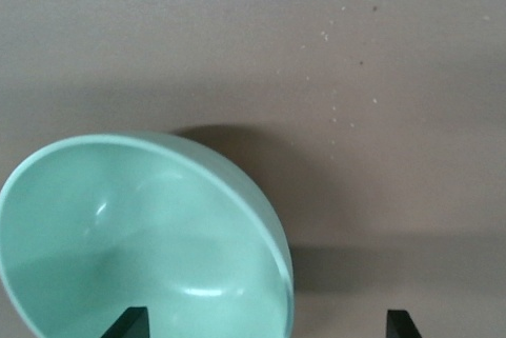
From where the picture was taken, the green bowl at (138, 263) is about 22.5 centimetres away.
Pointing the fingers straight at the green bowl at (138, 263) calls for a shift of 7.7 centimetres left and 0.1 centimetres up.
